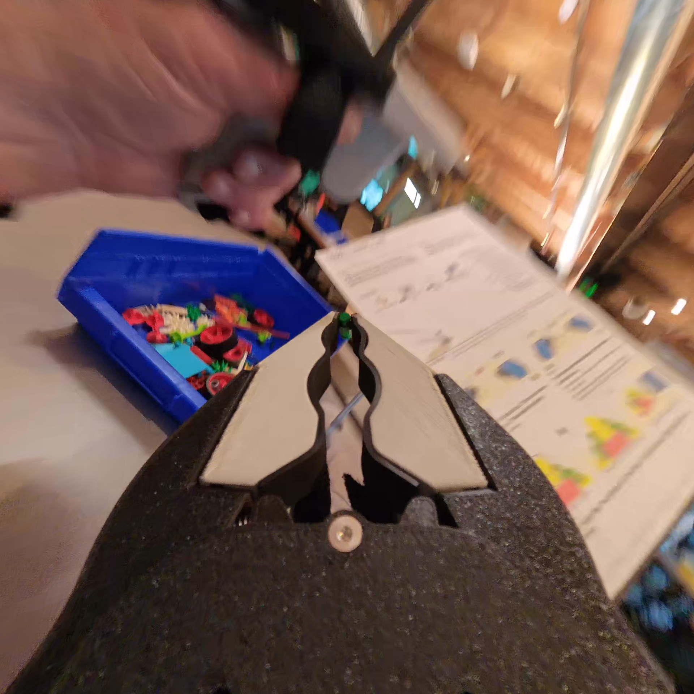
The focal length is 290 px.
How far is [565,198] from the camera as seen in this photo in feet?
15.259

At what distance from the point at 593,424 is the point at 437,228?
0.322 meters

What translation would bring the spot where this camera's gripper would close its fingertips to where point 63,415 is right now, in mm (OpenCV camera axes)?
(-220, 68, 72)

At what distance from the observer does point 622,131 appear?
6.995ft

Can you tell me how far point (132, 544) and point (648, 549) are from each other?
37.5cm

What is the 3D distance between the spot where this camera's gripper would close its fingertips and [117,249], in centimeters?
25.1

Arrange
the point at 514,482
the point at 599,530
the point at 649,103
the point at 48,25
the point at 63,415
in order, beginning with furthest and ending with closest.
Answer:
the point at 649,103
the point at 599,530
the point at 63,415
the point at 48,25
the point at 514,482

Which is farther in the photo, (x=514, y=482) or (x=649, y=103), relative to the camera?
(x=649, y=103)

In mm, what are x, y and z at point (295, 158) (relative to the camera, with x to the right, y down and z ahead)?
(-24, -86, 133)

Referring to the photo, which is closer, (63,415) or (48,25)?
(48,25)

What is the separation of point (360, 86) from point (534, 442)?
31.7 cm

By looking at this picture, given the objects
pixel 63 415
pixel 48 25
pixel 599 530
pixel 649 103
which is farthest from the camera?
pixel 649 103

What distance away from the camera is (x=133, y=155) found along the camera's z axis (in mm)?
135

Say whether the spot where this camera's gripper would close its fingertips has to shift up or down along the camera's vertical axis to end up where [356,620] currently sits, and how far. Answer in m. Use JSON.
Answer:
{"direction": "down", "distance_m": 0.054}

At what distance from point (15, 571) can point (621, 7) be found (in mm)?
4190

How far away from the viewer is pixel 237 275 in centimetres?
47.0

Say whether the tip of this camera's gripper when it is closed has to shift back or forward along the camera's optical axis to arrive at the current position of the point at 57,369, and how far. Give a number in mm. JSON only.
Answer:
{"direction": "forward", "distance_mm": 91}

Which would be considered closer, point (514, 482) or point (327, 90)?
point (514, 482)

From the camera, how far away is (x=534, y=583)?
45mm

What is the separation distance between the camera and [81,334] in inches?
10.96

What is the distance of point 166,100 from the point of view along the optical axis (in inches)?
4.44

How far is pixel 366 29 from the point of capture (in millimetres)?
4988

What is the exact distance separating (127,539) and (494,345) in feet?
1.186

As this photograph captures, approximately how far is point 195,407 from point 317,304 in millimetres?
291

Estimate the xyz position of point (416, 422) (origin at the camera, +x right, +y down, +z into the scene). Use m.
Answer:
(0.019, 0.020, 0.078)

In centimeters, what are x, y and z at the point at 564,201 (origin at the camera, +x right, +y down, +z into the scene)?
(350.9, -234.8, 469.9)

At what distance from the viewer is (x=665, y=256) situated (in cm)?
410.9
